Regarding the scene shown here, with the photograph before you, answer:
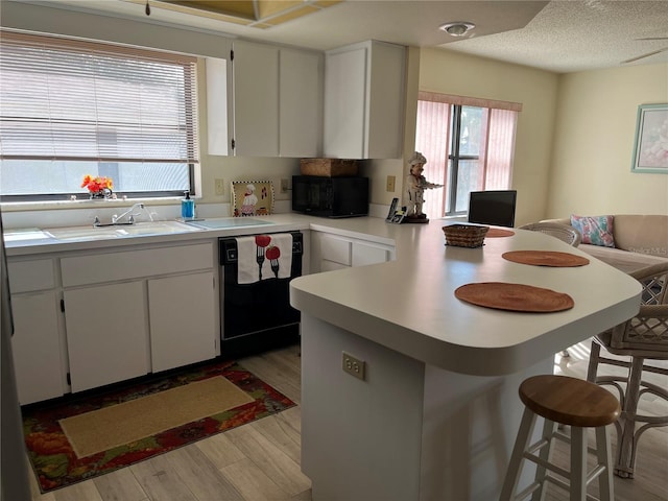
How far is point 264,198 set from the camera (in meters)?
3.96

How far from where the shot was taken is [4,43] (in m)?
2.80

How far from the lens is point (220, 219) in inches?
145

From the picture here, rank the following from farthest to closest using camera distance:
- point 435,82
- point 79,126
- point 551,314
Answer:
1. point 435,82
2. point 79,126
3. point 551,314

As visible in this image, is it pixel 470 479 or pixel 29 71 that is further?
pixel 29 71

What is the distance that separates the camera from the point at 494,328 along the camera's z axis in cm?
135

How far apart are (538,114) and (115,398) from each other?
5631 mm

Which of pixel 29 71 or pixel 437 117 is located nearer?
pixel 29 71

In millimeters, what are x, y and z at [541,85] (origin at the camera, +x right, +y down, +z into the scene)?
(2522, -2013, 6176)

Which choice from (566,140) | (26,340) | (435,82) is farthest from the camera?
(566,140)

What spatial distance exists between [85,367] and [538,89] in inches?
225

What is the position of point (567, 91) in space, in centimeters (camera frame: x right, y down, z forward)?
(291, -199, 634)

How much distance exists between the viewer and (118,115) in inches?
129

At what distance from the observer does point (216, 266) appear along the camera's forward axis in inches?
126

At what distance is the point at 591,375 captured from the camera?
2.46 meters

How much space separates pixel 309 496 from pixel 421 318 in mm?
1103

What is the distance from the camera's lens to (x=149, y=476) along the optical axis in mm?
2217

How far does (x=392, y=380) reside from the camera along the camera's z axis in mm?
1558

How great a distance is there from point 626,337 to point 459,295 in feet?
3.23

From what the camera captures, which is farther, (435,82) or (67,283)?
(435,82)

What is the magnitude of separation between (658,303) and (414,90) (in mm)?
2237

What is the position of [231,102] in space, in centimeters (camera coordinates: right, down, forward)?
(-69, -100, 342)

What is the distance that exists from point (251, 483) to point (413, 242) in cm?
141
